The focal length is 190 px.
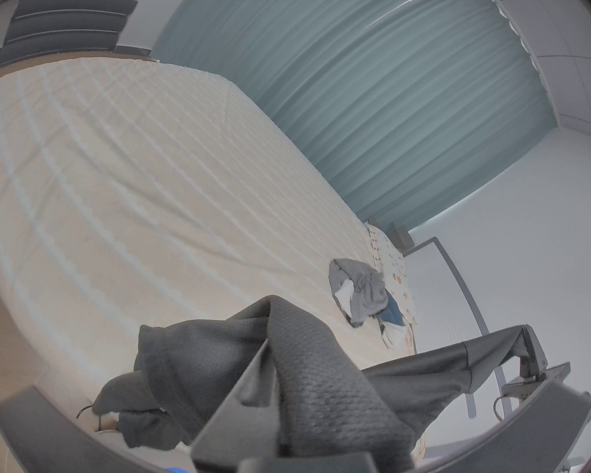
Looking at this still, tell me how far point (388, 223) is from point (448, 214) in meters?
0.602

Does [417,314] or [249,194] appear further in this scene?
[417,314]

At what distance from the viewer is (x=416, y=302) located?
1.122 meters

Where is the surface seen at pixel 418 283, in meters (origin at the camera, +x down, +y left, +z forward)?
(0.349, -0.913, 1.213)

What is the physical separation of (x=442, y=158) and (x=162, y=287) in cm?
196.8

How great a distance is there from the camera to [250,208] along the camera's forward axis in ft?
1.667

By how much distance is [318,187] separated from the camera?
109.2cm

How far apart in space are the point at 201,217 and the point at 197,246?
7.4 cm

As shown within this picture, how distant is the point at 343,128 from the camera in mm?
1382

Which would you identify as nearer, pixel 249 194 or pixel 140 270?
pixel 140 270

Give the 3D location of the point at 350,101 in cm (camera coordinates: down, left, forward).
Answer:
(-106.1, -43.8, 125.3)

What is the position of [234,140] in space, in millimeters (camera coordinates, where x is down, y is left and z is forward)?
(-367, 229, 642)

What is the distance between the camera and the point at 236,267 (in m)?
0.372

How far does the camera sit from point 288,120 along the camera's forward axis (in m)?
1.430

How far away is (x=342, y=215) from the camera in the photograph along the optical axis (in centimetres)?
114.2

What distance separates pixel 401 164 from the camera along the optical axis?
1421mm

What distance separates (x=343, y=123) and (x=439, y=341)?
1659 mm

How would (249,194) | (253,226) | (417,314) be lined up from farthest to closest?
(417,314) > (249,194) > (253,226)

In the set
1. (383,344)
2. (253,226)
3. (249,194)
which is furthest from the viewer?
(383,344)

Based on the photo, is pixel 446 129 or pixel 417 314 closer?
pixel 417 314

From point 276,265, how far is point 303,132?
4.539 ft

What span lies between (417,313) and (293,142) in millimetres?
1632

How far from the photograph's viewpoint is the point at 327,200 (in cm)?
108.7
